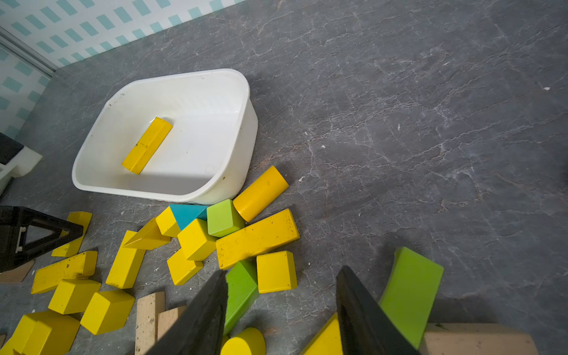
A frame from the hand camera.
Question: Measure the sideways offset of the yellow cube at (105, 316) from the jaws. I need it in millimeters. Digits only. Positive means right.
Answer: -186

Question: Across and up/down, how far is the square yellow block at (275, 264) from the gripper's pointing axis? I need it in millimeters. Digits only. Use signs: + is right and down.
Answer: -5, 64

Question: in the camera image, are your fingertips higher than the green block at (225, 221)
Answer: No

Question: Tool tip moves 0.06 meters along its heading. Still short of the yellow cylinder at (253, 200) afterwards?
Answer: Yes

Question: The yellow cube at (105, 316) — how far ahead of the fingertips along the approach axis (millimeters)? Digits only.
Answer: 61

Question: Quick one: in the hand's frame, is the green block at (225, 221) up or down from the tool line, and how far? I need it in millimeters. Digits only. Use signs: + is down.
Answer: 52

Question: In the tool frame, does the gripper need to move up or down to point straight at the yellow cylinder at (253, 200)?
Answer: down

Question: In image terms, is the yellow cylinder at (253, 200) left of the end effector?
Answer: Yes

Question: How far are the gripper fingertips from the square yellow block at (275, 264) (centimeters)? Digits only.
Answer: 9.2

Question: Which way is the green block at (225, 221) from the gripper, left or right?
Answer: left

